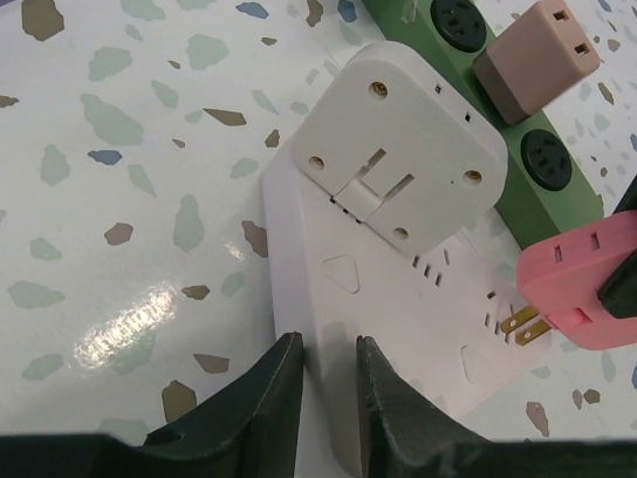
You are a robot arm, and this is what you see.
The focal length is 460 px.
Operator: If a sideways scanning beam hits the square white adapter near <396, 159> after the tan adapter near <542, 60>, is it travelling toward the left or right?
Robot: Left.
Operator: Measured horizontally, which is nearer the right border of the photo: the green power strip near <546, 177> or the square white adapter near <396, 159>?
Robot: The green power strip.
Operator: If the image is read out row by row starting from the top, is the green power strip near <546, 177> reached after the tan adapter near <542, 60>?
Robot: Yes.
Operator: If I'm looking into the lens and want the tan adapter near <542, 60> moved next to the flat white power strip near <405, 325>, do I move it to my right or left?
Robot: Right.
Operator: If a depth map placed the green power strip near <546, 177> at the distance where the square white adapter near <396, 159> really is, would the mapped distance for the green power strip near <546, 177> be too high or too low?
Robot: Too low.
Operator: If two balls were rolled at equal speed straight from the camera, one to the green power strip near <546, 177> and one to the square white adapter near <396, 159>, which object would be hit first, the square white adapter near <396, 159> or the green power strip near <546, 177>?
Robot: The square white adapter.
